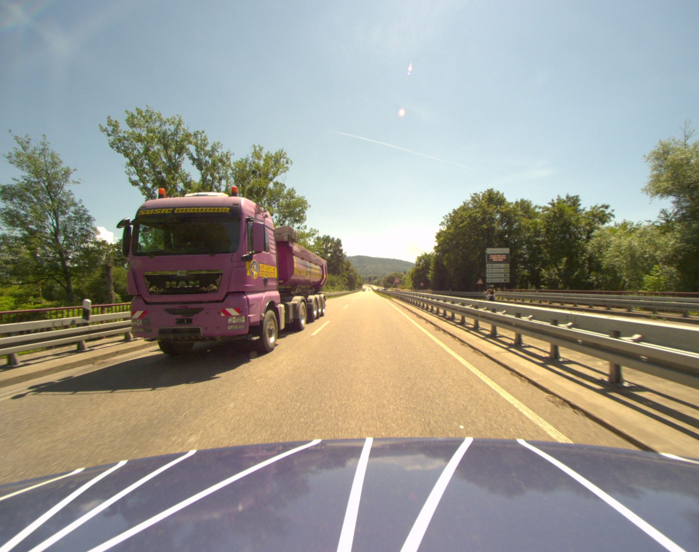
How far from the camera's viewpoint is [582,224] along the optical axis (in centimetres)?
2954

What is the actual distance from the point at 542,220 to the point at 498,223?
6.05 meters

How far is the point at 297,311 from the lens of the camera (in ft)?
34.0

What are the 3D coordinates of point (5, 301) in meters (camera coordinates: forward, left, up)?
(55.01, 59.00, -4.60)

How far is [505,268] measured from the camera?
35.3 meters

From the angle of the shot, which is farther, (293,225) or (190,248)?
(293,225)

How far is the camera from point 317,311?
1442 centimetres

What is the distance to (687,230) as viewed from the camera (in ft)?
77.1

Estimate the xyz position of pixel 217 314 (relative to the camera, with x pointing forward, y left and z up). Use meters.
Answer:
(6.05, 2.61, -0.78)

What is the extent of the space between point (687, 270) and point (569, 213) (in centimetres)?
1068

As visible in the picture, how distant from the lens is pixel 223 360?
23.6ft

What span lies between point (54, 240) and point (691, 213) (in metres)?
72.1

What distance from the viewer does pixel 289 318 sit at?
9.58 meters

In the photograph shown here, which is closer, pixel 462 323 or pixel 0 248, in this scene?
pixel 462 323

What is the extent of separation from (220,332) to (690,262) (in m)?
34.3

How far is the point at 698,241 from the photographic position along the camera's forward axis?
858 inches

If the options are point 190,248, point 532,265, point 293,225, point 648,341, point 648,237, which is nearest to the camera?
point 190,248

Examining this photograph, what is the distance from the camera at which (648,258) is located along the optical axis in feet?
67.6

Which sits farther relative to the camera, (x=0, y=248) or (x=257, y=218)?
(x=0, y=248)

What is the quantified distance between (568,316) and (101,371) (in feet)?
64.8

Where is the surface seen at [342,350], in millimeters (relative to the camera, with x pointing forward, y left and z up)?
(7700, 168, -1975)

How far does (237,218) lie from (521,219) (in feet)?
129

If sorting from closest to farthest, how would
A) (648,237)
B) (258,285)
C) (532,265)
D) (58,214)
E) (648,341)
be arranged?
1. (258,285)
2. (648,341)
3. (648,237)
4. (532,265)
5. (58,214)
